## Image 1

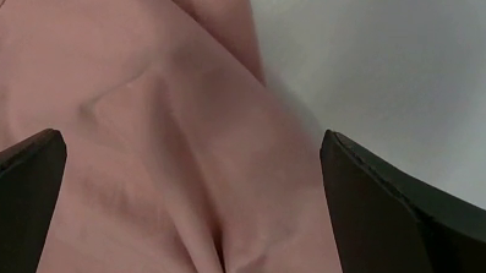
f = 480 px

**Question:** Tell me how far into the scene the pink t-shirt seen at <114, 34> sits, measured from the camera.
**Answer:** 202 mm

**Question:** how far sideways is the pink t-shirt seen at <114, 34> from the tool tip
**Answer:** 35 mm left

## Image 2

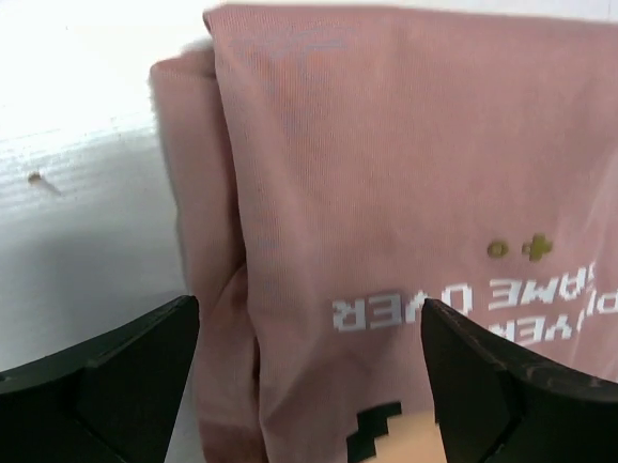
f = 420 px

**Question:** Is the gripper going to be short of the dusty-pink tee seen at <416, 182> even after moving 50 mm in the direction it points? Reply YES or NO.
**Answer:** NO

